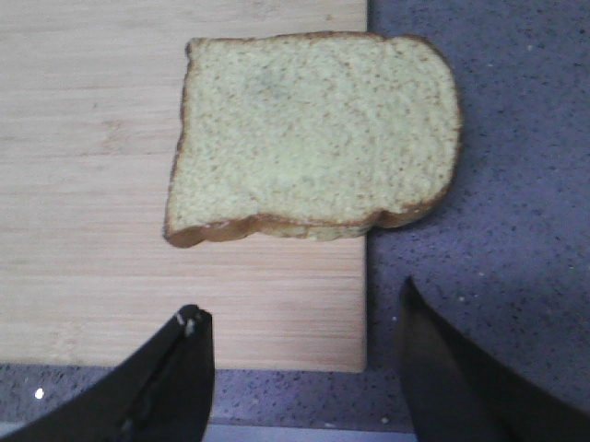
(1) Find the left/right offset of the wooden cutting board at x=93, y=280 relative to the tips of the gripper. I need it in inches. Round it.
Solution: About 4in left.
(2) Along the gripper's forward direction, how far do the fingertips have left to the wooden cutting board in inches? Round it.
Solution: The wooden cutting board is 4in ahead.
(3) Please state the horizontal and vertical adjustment that aligns the gripper's axis with the bread. I need it in inches. Round it.
Solution: Move 0in right and 1in up to align with the bread.
